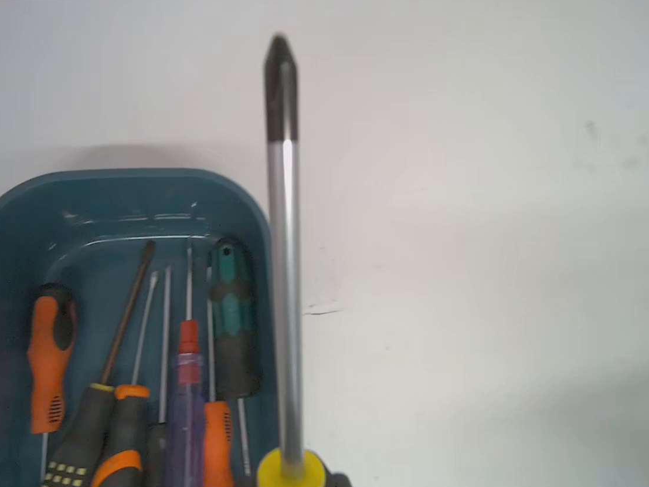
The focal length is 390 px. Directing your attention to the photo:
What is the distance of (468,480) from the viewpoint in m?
0.284

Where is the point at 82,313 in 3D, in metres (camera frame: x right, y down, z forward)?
(-0.166, 0.046, 0.247)

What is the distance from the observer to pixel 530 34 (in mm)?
462

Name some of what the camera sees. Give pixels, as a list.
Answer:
- screwdriver (283, 281)

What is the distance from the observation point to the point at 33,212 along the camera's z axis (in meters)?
0.220

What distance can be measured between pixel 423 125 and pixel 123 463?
347mm

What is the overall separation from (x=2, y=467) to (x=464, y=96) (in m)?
0.453

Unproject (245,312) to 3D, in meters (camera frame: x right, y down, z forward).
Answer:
(-0.052, 0.043, 0.249)

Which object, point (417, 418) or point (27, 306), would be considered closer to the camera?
point (27, 306)

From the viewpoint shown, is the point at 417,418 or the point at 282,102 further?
the point at 417,418

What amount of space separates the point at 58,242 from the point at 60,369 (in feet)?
0.265

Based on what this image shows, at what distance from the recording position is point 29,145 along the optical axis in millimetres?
281

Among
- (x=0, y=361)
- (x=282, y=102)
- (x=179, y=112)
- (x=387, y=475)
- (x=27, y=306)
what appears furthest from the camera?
(x=179, y=112)

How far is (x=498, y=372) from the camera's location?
1.038ft

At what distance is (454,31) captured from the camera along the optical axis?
43.5cm

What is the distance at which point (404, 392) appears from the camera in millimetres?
293

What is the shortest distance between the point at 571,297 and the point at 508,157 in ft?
0.411

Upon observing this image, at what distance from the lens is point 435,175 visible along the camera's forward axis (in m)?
0.366
